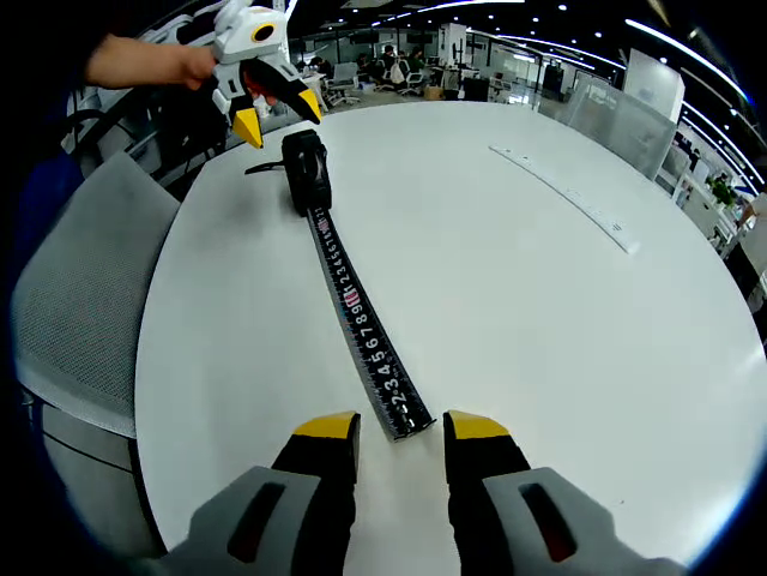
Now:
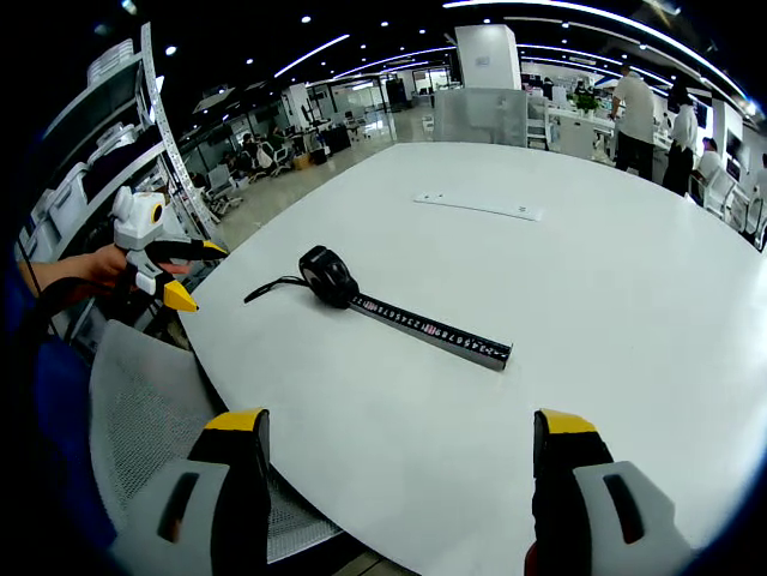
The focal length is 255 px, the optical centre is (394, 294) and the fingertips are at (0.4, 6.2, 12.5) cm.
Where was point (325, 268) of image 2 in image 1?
[306, 152]
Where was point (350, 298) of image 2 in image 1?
[313, 206]
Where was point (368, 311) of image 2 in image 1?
[316, 230]
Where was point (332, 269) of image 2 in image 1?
[312, 158]
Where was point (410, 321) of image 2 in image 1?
[341, 269]
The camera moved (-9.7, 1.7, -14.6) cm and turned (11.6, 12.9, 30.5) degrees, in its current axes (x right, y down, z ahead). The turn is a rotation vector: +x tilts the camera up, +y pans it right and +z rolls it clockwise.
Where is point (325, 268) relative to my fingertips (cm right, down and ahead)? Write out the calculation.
In image 1: (306, 152)
Lens distortion: too large to triangulate
Depth by eye ≈ 34.8 cm
Right of the camera ≈ -9.7 cm
Down from the camera ≈ -3.7 cm
Offset = (right, down, depth) - fingertips = (-9.7, -3.7, 34.8) - (0.4, 6.2, 12.5) = (-10.1, -9.9, 22.3) cm
Between the fingers? no
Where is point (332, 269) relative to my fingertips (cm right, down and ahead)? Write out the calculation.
In image 1: (312, 158)
Lens distortion: too large to triangulate
Depth by eye ≈ 35.2 cm
Right of the camera = (x - centre x) × depth / focal length = (332 - 394) × 35.2 / 255 = -8.6 cm
Down from the camera = (y - centre y) × depth / focal length = (269 - 294) × 35.2 / 255 = -3.5 cm
Offset = (right, down, depth) - fingertips = (-8.6, -3.5, 35.2) - (0.4, 6.2, 12.5) = (-9.0, -9.7, 22.7) cm
Between the fingers? no
